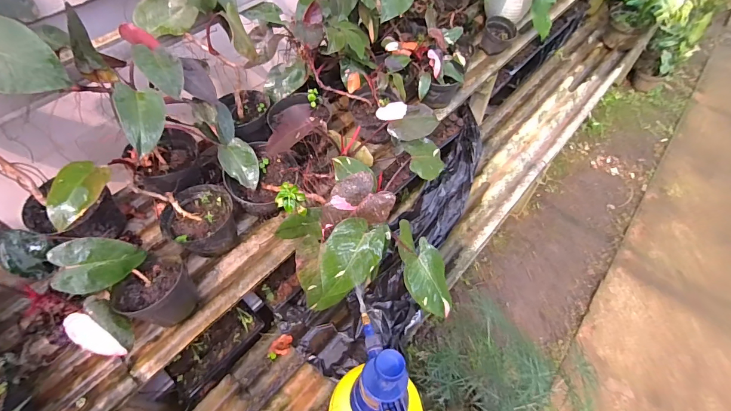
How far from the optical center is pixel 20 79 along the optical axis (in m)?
0.669

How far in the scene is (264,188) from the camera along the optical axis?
3.269 feet

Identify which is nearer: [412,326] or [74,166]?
[74,166]

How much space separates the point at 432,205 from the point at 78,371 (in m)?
1.162

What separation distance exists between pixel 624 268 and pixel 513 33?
1165 millimetres

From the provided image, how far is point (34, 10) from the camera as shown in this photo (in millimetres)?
1027

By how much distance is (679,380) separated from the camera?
4.579ft

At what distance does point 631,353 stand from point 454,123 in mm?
1184

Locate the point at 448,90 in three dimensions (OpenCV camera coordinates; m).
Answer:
(0.286, -0.398, 1.275)

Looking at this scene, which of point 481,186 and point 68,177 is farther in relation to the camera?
point 481,186

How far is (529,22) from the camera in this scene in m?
1.630

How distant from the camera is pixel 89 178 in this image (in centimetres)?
72.2

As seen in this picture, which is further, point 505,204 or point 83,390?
point 505,204

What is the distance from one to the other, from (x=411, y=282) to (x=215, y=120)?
643 millimetres

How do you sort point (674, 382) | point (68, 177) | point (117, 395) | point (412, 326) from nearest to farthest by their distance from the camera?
point (68, 177) < point (117, 395) < point (412, 326) < point (674, 382)

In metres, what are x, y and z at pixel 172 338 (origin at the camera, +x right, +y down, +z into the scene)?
(-0.451, 0.311, 0.864)

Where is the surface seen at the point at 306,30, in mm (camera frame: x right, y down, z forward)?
(-170, -505, 1066)

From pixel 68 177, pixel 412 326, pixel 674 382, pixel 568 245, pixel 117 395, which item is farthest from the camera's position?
pixel 568 245

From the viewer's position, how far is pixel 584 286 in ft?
5.480

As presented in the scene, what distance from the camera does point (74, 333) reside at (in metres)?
0.784

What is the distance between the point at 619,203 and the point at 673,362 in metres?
0.855

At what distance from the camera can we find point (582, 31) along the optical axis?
2.324 m

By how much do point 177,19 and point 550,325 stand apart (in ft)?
5.740
